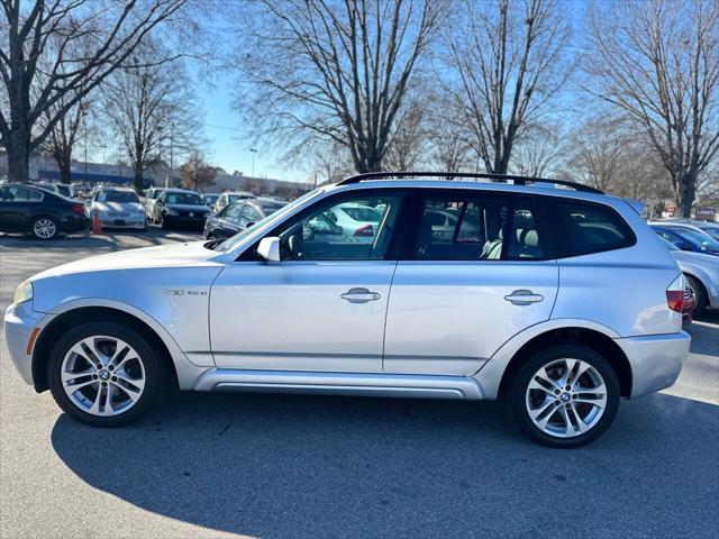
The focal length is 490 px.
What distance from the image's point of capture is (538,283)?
3.27 meters

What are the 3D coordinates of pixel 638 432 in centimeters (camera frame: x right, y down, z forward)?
(211, 124, 372)

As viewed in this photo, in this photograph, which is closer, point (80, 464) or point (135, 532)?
point (135, 532)

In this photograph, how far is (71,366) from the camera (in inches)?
132

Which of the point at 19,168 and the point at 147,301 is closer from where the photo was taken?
the point at 147,301

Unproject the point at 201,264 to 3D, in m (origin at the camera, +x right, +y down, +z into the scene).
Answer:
(-1.07, -0.03, 3.32)

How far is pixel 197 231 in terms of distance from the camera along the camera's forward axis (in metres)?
20.3

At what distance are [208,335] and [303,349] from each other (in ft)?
2.11

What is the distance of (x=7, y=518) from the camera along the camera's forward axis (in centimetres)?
244

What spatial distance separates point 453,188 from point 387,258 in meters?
0.72

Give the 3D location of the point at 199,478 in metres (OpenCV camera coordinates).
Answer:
(-0.93, 1.22, 2.87)

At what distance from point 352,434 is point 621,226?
2.40 metres

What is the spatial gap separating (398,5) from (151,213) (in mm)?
14672

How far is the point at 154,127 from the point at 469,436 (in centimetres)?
5056

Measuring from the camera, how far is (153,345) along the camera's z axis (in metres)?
3.36

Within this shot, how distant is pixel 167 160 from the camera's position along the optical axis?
51469 millimetres

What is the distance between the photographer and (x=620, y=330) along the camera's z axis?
130 inches

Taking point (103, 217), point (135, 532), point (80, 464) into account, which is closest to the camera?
point (135, 532)

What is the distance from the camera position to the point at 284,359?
3.31m

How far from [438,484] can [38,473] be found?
232 cm

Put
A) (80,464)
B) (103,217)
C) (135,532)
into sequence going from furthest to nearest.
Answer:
1. (103,217)
2. (80,464)
3. (135,532)

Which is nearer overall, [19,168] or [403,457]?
[403,457]

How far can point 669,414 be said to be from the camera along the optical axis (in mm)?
4062
